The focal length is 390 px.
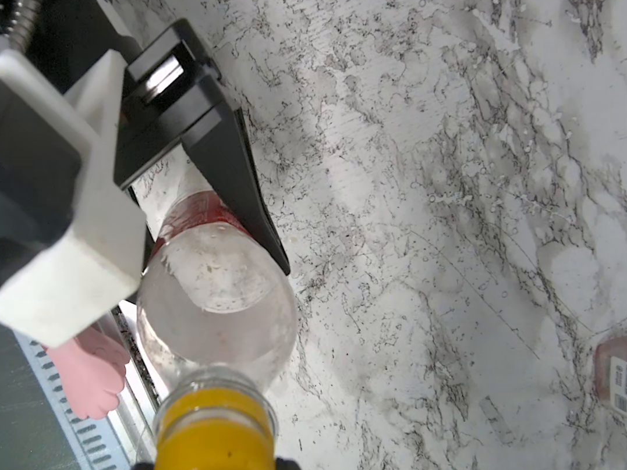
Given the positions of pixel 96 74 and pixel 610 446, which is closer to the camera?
pixel 96 74

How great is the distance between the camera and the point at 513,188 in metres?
0.378

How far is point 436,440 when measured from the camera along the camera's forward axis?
0.397 metres

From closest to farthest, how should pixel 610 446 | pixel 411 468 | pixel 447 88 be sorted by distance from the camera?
pixel 447 88, pixel 411 468, pixel 610 446

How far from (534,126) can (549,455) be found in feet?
0.977

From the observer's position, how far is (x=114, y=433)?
29.9cm

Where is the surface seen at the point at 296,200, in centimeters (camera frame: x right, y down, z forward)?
(-1.7, -2.5, 32.1)

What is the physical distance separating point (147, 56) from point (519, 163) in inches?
13.09

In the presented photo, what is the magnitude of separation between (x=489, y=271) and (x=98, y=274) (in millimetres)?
366

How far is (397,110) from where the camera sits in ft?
1.102

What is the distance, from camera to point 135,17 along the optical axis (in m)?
0.267

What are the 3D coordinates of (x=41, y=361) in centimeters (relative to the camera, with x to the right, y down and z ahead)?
(-22.1, 9.6, 27.3)

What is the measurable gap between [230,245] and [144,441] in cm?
26.4

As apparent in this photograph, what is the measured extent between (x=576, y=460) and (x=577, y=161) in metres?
0.277

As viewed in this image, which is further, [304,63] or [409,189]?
[409,189]

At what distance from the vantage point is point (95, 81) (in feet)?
0.363

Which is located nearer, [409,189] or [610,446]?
[409,189]

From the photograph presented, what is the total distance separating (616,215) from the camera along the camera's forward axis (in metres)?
0.412

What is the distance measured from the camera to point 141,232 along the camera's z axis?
8.9cm

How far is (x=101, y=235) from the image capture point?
0.075 m

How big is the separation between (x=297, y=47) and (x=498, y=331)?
29.0 centimetres

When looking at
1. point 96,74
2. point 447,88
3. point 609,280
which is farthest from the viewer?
point 609,280

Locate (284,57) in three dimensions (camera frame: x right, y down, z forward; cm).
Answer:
(-2.5, -12.2, 30.3)
